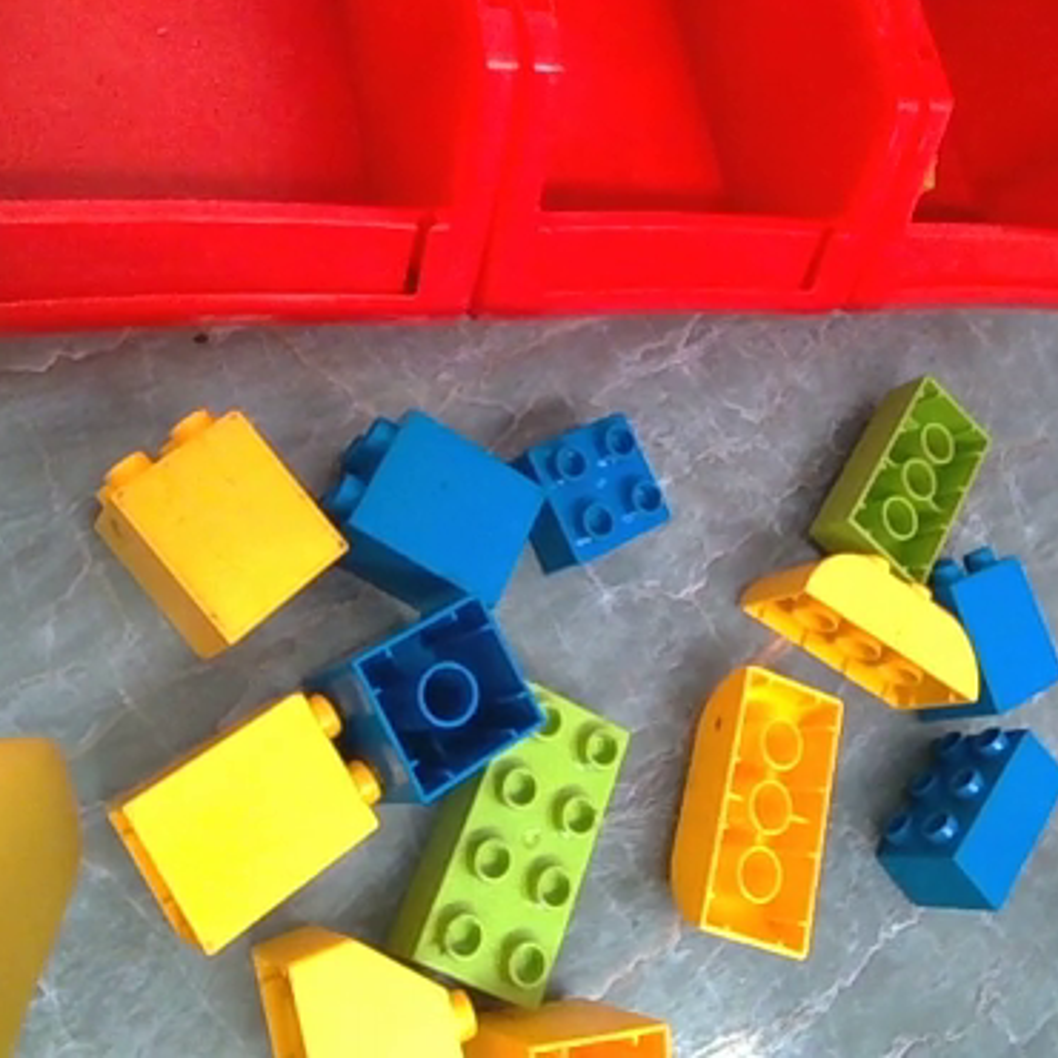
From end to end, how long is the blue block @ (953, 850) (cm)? 5.4
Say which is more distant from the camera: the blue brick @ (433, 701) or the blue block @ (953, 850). blue block
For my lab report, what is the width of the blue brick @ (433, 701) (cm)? 3.9
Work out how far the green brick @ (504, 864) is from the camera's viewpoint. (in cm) 24.5
